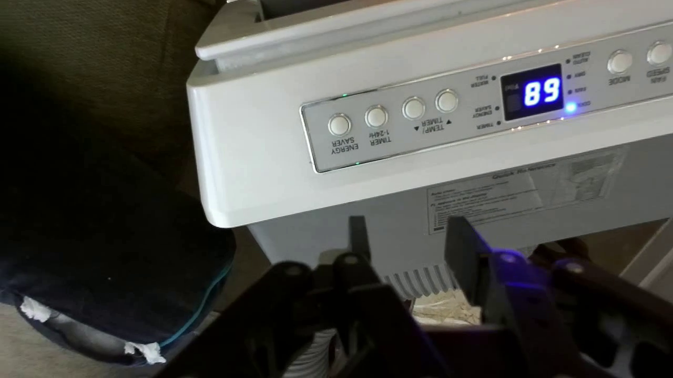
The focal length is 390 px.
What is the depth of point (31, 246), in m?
0.289
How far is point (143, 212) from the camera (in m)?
0.332
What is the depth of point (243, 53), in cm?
26.1
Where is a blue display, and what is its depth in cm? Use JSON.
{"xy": [533, 85], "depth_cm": 25.4}
